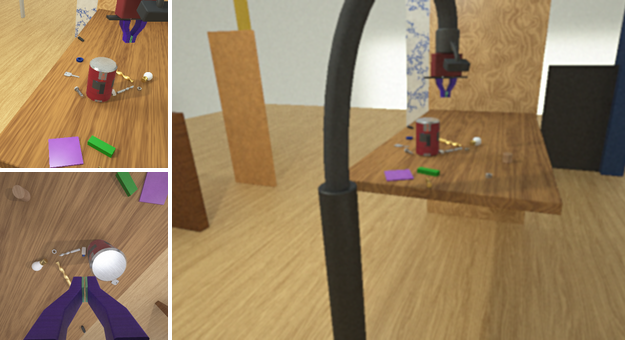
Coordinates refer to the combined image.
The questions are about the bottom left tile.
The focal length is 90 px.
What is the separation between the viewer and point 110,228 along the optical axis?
0.248m

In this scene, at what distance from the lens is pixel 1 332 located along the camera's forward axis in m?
0.385

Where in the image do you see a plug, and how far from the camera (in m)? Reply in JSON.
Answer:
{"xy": [83, 251], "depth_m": 0.262}

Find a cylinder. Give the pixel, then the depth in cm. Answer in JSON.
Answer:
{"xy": [21, 193], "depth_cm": 19.2}

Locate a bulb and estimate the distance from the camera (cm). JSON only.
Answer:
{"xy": [39, 264], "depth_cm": 25.4}

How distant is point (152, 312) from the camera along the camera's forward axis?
4.196ft

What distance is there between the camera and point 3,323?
14.42 inches

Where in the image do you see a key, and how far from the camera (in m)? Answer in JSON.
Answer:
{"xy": [115, 282], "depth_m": 0.307}

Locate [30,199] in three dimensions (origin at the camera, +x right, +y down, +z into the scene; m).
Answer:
(-0.137, -0.144, 0.218)

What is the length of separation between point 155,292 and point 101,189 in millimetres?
1470

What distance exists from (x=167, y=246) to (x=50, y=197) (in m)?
0.376

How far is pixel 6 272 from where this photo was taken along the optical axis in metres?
0.285

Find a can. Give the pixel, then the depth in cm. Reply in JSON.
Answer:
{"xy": [105, 261], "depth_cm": 16.1}

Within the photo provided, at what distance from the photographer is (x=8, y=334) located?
39.1 cm

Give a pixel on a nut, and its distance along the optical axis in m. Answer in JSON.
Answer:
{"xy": [54, 252], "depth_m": 0.263}

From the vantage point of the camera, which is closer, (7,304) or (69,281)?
(69,281)

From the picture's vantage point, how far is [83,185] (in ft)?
0.694

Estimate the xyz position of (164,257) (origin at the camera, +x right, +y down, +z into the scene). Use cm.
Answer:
(93.2, 1.9, 98.5)

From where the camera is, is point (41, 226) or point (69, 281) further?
point (69, 281)

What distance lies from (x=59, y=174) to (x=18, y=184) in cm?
10.2

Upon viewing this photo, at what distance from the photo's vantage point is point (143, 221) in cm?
24.4

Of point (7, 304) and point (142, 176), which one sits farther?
point (7, 304)

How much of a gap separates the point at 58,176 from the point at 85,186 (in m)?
0.067
